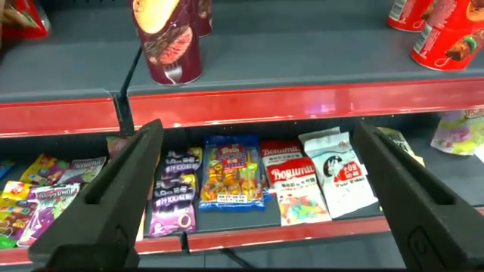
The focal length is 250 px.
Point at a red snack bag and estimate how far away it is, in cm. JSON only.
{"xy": [303, 208], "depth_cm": 62.0}
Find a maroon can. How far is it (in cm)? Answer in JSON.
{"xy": [165, 21], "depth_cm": 23.7}
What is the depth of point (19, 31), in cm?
39.5
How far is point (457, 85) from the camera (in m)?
0.306
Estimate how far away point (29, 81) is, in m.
0.308
